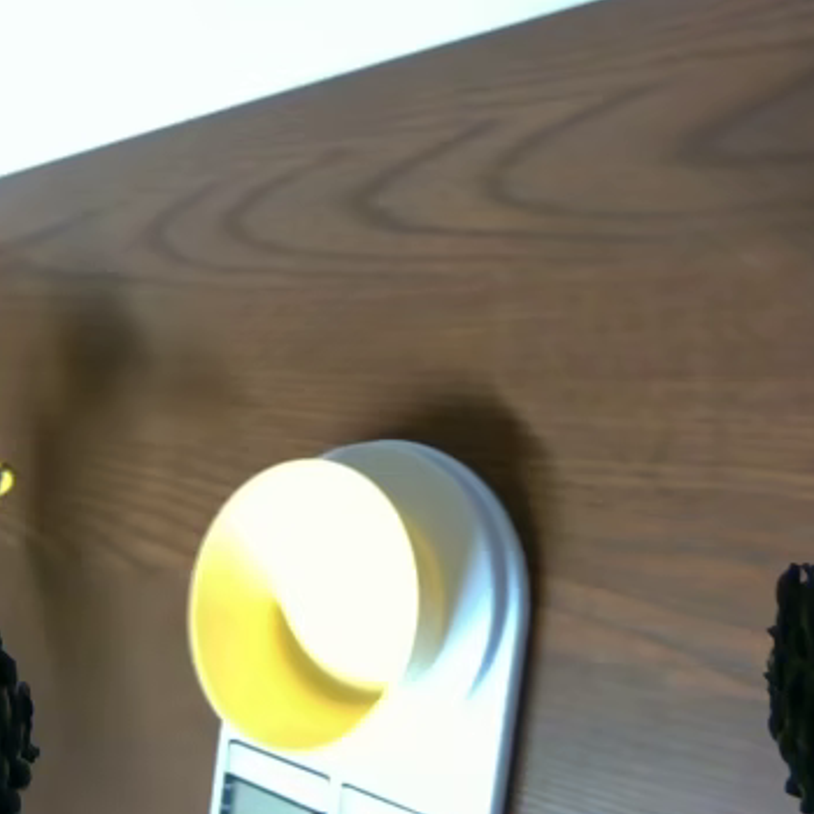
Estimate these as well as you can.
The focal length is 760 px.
| axial distance tip to the white scale at (x=412, y=775) | 161 millimeters |
| the white scale at (x=412, y=775) L/R | right |
